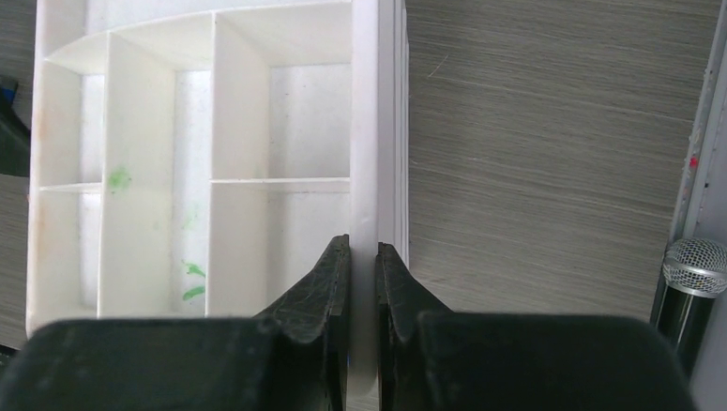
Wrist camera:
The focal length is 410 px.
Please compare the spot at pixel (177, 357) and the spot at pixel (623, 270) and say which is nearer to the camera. the spot at pixel (177, 357)
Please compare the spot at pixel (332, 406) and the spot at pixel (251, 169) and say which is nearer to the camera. the spot at pixel (332, 406)
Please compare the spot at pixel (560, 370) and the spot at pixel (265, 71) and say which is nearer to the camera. the spot at pixel (560, 370)
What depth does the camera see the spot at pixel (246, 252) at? 7.1 in
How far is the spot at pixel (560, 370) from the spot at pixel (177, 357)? 1.2 in
